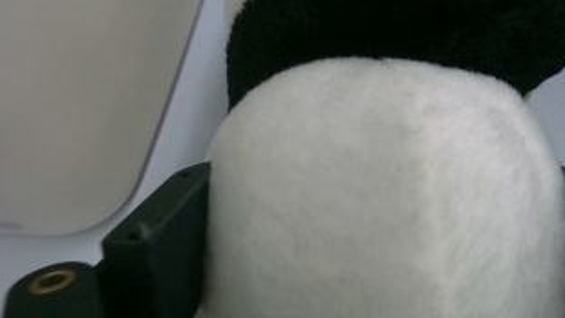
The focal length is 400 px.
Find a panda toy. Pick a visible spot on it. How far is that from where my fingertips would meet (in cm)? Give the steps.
Where the fingertips would meet: pixel (377, 180), depth ~ 11.2 cm
Panda toy: pixel (388, 271), depth ~ 6.5 cm
Ahead = object depth - fingertip depth = 6.5 - 11.2 = -4.7 cm
Right of the fingertips ~ -0.3 cm
Down from the fingertips ~ 1.2 cm
Total distance = sqrt(ahead**2 + right**2 + down**2) = sqrt((-4.7)**2 + (-0.3)**2 + 1.2**2) = 4.9 cm
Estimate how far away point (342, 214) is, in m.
0.069
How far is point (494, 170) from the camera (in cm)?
7.3
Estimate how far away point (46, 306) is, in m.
0.055
